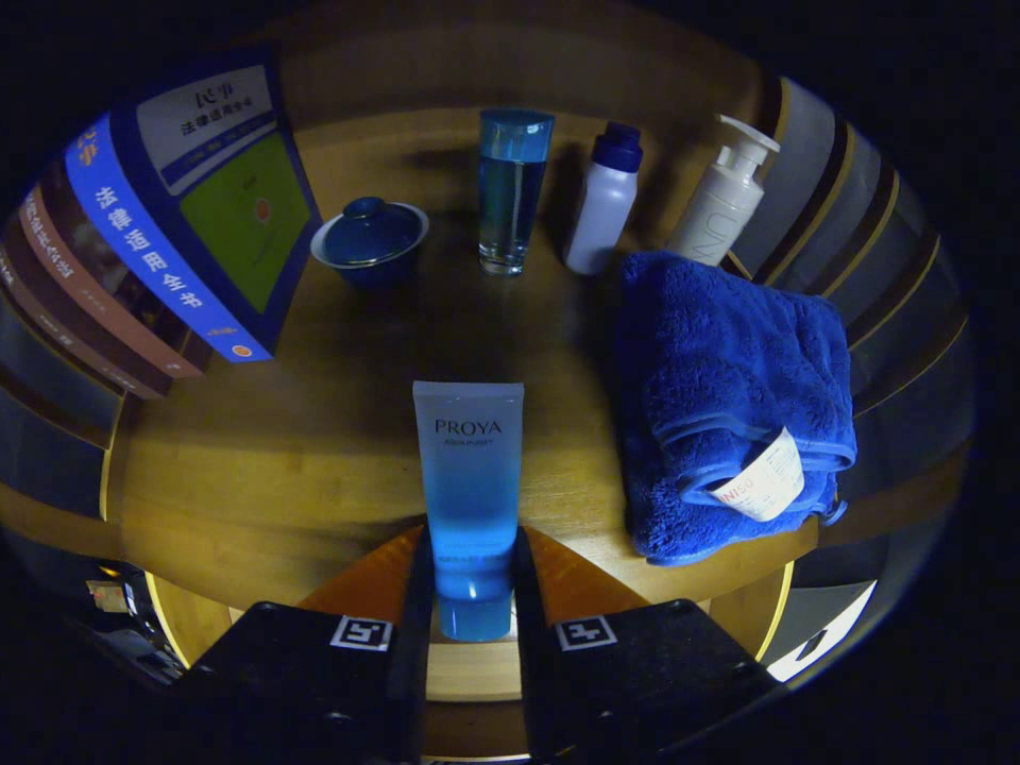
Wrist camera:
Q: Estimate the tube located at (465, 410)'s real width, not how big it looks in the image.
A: Approximately 0.032 m
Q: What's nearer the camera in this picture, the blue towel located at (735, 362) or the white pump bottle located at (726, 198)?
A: The blue towel
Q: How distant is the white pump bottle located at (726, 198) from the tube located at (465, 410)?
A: Approximately 0.227 m
